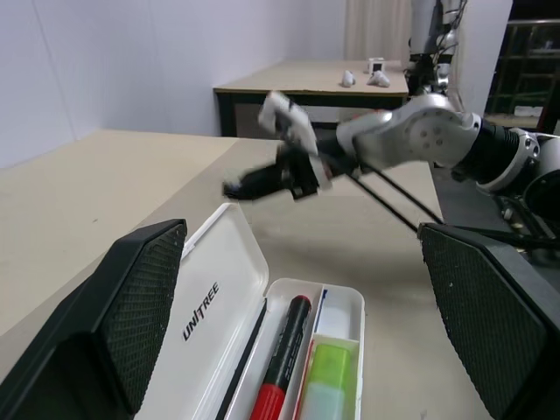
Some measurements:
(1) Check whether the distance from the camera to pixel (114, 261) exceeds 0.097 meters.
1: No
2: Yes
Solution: 1
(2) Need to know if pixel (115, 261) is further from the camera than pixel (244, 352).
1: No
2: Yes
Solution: 1
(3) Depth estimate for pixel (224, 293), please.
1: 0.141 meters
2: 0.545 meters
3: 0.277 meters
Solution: 3
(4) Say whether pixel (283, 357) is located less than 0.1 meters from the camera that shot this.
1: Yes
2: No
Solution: 2
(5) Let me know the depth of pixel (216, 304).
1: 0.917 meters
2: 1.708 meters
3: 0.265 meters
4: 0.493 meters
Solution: 3
